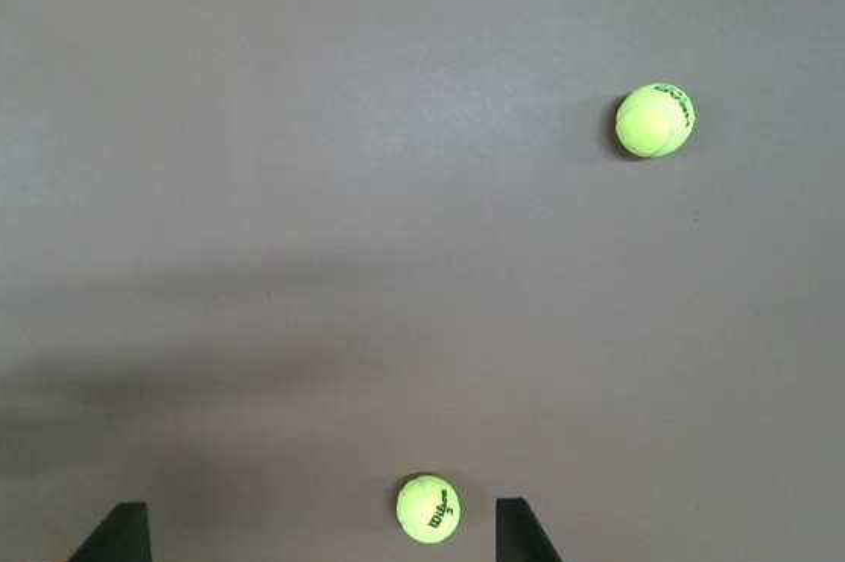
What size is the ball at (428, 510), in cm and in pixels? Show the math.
Real size ≈ 7.1 cm
Edges: (428, 474), (428, 544)
Size in pixels = 544 - 474 = 70 px
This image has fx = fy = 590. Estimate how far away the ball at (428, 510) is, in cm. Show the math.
Distance from the camera = focal length * real size / size in pixels = 590 * 7.1 / 70 = 59.8 cm
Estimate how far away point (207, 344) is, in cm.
63.9
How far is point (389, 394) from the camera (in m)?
0.646
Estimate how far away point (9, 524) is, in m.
0.688
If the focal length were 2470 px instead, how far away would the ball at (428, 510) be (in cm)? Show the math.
Distance from the camera = focal length * real size / size in pixels = 2470 * 7.1 / 70 = 250.5 cm
